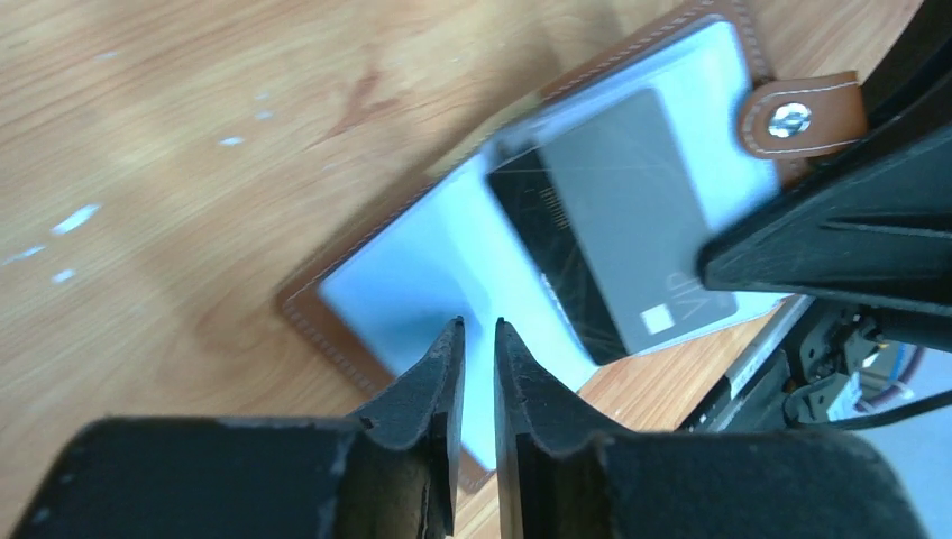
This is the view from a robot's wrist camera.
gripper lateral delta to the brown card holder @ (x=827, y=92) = 9.0 cm right
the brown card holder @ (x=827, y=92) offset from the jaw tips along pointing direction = 3.4 cm
